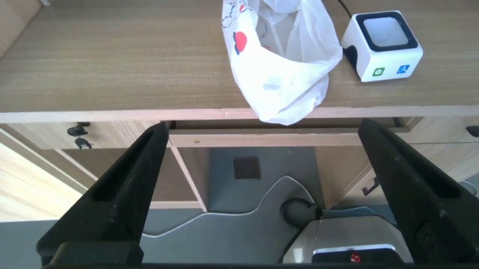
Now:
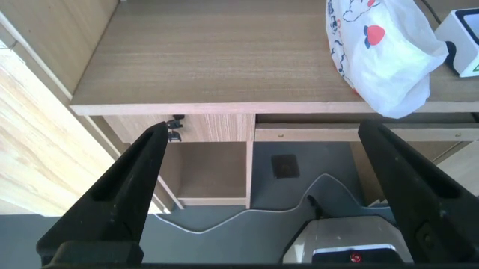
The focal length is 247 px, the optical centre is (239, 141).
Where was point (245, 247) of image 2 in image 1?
[200, 250]
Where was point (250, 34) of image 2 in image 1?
[164, 39]
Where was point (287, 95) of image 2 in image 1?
[182, 101]
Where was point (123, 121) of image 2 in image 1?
[30, 128]
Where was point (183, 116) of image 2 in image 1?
[89, 124]
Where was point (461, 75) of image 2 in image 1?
[362, 80]
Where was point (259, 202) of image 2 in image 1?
[217, 205]
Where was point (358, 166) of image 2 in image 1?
[320, 168]
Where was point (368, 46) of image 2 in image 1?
[238, 53]
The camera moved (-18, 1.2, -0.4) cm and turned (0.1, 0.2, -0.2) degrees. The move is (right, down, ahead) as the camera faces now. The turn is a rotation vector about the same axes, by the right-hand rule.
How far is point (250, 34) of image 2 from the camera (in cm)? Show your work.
Same point in image 1: (164, 39)
Lens distortion: small
Corrected for the turn = (164, 39) rotated by (-0.1, -0.2, 0.2) degrees = (163, 39)
Parallax in x = 163 − 250 = -87 px
Pixels from centre = 163 − 239 = -76 px
Depth = (focal length × move right − pixels from centre × move ahead) ÷ parallax = (247 × (-18) − (-76) × (-0.4)) ÷ (-87) = (-4446 − 30.4) ÷ (-87) = -4476.4 ÷ (-87) = 51.5 cm
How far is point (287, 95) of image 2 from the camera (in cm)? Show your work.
Same point in image 1: (182, 101)
Lens distortion: small
Corrected for the turn = (182, 101) rotated by (-0.1, -0.2, 0.2) degrees = (181, 101)
Parallax in x = 181 − 287 = -106 px
Pixels from centre = 181 − 239 = -58 px
Depth = (focal length × move right − pixels from centre × move ahead) ÷ parallax = (247 × (-18) − (-58) × (-0.4)) ÷ (-106) = (-4446 − 23.2) ÷ (-106) = -4469.2 ÷ (-106) = 42.2 cm
